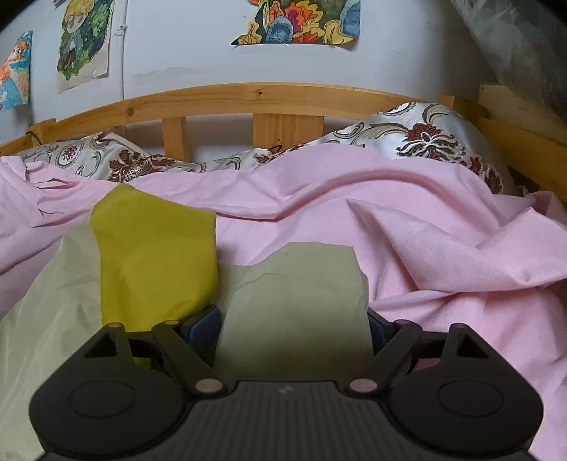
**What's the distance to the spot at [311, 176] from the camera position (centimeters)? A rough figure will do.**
26

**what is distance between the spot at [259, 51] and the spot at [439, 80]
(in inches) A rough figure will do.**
14

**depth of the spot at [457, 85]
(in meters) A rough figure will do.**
0.36

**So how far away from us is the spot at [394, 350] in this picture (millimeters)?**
71

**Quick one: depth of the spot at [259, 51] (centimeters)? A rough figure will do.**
40

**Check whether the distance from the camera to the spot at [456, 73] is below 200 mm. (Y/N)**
N

